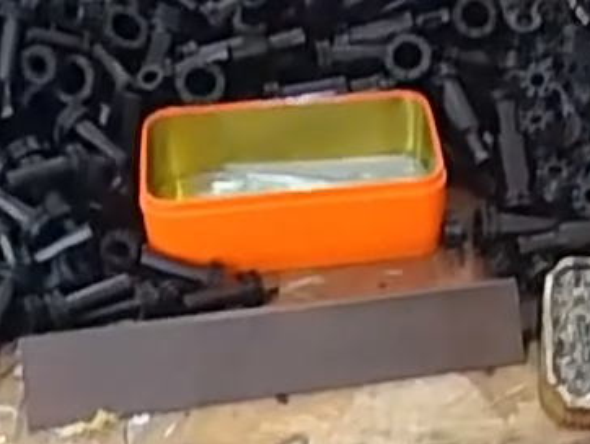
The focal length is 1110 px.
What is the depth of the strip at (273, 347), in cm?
48.8
